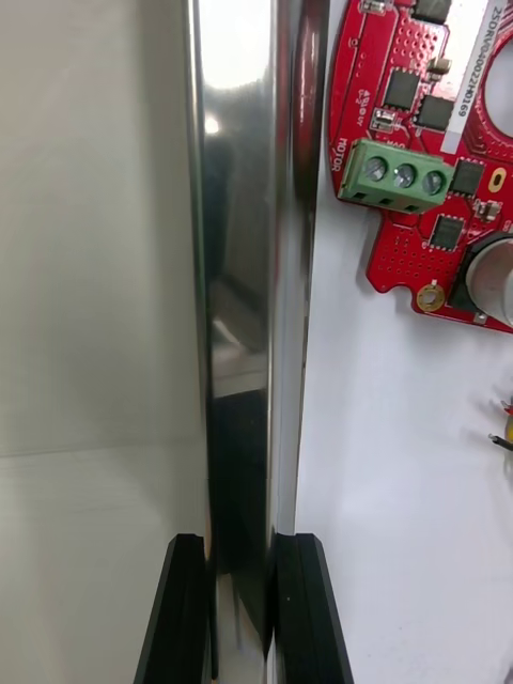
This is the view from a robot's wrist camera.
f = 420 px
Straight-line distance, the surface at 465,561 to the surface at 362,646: 4.4 centimeters.
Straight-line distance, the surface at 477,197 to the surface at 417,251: 1.7 centimeters.
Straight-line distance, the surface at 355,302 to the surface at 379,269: 0.9 centimeters.
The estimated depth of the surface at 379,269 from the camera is 9.5 centimeters.
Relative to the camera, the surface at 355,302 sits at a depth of 9.7 centimeters.
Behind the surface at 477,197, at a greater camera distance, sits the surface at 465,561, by 3.2 centimeters.
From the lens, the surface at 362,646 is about 13.4 centimeters away.
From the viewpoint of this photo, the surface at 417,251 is 9.4 centimeters away.
